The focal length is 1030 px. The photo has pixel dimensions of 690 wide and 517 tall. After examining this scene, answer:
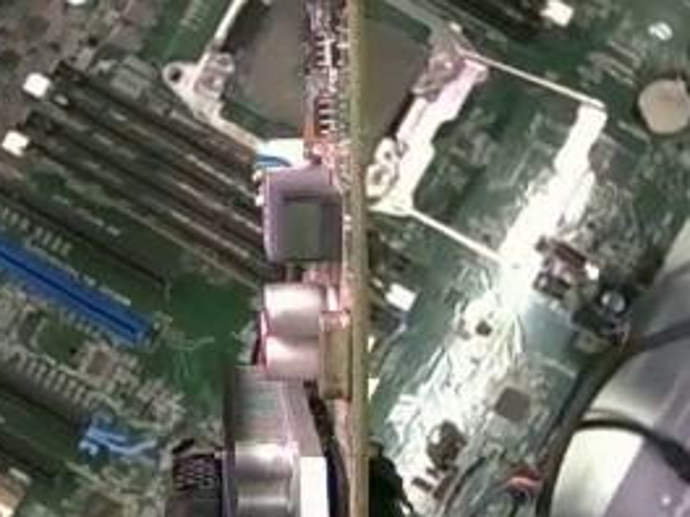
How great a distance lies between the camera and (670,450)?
41.1cm

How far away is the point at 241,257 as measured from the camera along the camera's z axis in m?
0.37

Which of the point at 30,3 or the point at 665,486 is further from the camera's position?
the point at 665,486

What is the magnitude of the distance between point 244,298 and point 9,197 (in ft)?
0.30

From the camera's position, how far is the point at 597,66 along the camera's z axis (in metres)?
0.38

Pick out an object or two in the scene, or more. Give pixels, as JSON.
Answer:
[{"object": "gpu", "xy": [307, 139]}]

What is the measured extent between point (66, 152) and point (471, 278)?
0.506 ft

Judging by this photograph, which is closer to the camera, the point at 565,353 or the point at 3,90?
the point at 3,90

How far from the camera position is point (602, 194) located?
0.39 m

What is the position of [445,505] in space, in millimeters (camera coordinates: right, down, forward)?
(36, 90, 392)

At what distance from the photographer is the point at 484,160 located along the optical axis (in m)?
0.38

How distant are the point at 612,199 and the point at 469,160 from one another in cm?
5.4

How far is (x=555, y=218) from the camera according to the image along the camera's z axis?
33.2cm

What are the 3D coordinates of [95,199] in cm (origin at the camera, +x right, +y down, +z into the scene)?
(-9.1, -2.1, 36.7)

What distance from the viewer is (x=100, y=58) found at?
0.36m

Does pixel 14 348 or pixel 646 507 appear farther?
pixel 646 507

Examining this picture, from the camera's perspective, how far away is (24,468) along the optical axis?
36.7 centimetres

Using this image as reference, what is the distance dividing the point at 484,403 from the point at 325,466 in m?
0.27
